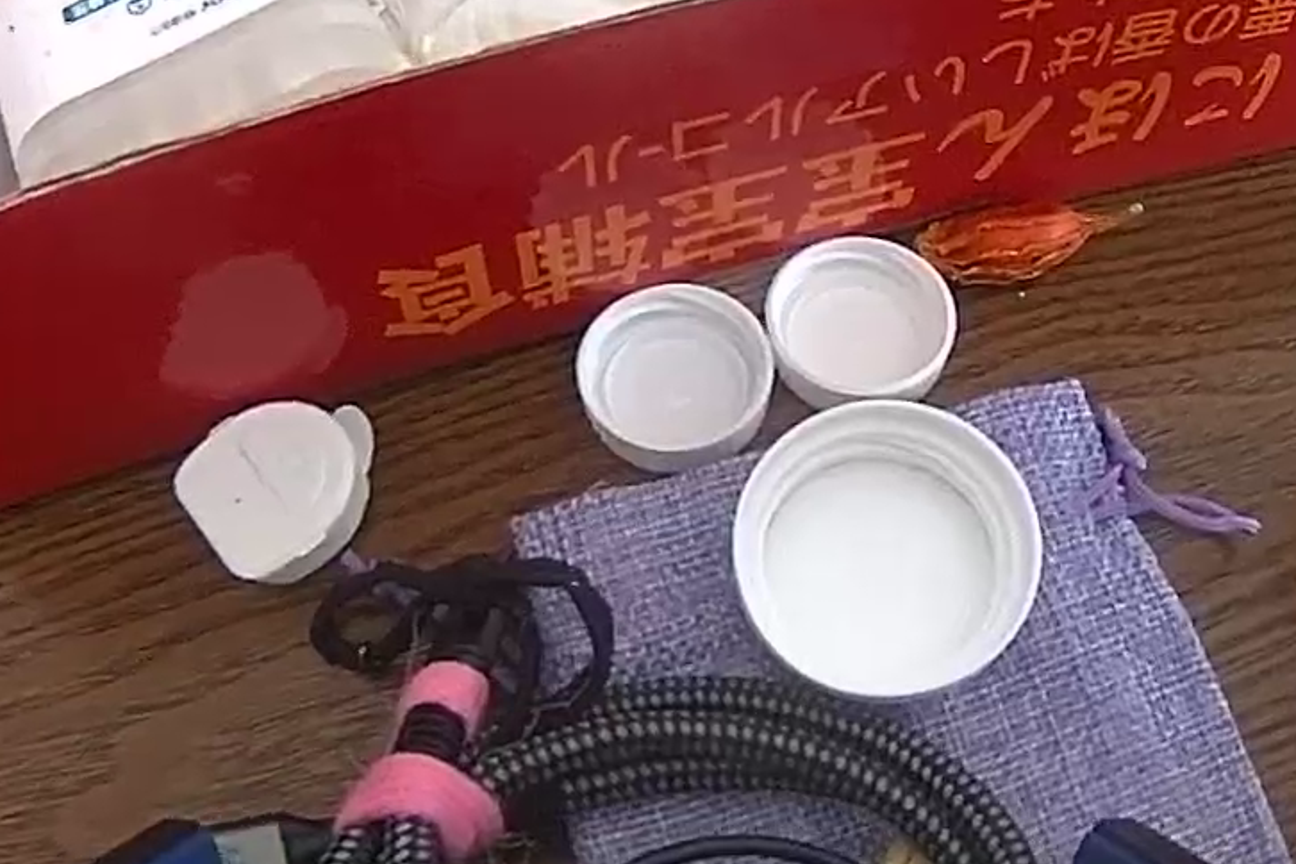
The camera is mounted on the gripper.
- Which object has less sideways clearance from the picture's right border, the orange sweet or the white plug?
A. the orange sweet
B. the white plug
- A.
- Seen from the camera, in which direction would pushing the orange sweet sideways first bring it nearer to the white plug: left or right?
A. right
B. left
- B.
- Which way should the camera pan to push the purple pouch out of the frame as quickly as possible: right or left?
A. left
B. right
- A.
- If the camera had to dodge the purple pouch, which way should it dodge, right or left?
A. left
B. right
- A.
